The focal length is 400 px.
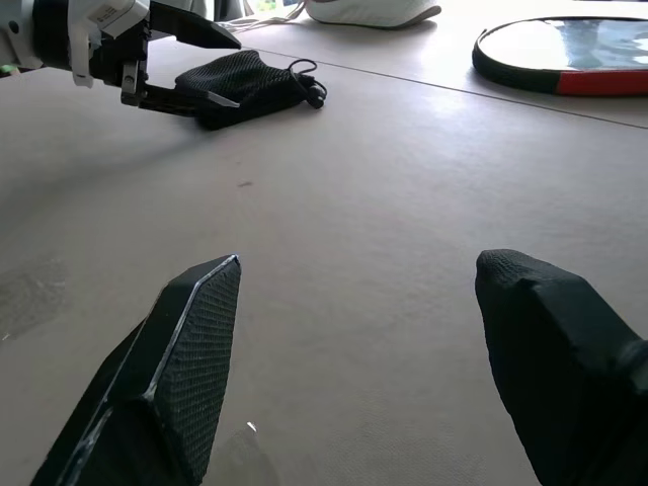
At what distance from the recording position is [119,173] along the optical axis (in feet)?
0.950

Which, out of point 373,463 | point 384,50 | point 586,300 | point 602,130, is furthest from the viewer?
point 384,50

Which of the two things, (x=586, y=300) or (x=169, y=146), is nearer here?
(x=586, y=300)

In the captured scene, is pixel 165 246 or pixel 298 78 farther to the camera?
pixel 298 78

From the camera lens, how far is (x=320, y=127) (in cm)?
31.8

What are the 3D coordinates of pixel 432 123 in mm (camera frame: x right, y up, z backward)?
(88, 93, -308)

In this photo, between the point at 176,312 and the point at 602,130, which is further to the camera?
the point at 602,130

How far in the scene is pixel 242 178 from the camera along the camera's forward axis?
0.267 meters

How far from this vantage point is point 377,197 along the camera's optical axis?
0.239 meters

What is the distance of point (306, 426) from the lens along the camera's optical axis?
0.136 meters

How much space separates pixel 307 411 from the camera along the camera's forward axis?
14.0cm

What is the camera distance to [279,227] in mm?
224

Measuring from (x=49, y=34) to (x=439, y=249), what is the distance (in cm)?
29.4

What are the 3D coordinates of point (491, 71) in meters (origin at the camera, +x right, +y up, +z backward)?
(0.156, 0.156, -0.361)

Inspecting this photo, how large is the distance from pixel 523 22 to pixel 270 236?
0.409m

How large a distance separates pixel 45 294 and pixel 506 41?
0.443 metres

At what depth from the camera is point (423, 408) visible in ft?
0.452

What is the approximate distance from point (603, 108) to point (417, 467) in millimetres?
309

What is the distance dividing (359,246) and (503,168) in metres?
0.116

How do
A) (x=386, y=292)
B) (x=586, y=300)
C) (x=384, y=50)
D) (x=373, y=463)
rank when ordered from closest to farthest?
(x=586, y=300), (x=373, y=463), (x=386, y=292), (x=384, y=50)

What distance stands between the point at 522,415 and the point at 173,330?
6.5 centimetres

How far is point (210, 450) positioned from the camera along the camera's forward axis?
76mm

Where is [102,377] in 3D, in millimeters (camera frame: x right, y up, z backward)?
(-33, -20, -61)
